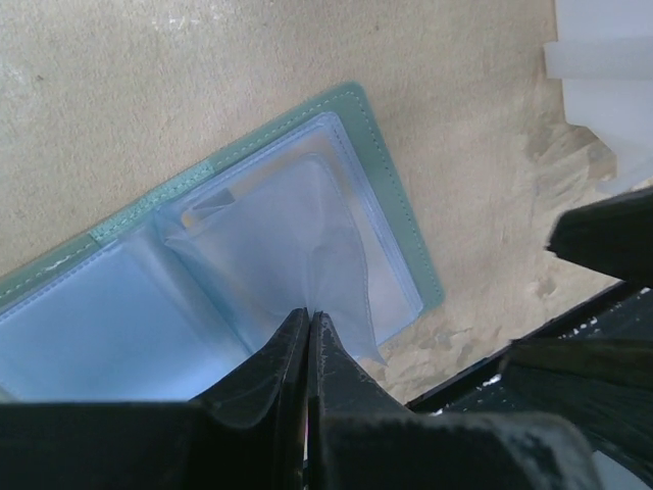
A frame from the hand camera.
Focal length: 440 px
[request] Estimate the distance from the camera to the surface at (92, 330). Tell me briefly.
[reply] Close to 151 millimetres.
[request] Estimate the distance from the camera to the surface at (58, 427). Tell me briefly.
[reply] Close to 33 millimetres.
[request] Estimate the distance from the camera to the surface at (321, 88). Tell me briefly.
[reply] Close to 151 millimetres.
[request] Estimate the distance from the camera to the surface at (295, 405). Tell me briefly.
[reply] Close to 97 millimetres.
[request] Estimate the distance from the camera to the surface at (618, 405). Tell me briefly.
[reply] Close to 72 millimetres.
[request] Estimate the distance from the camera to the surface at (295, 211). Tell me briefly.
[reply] Close to 162 millimetres.
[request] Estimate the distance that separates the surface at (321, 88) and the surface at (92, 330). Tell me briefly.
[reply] Estimated: 114 millimetres.
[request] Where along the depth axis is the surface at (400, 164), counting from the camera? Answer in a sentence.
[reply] The depth is 173 millimetres.
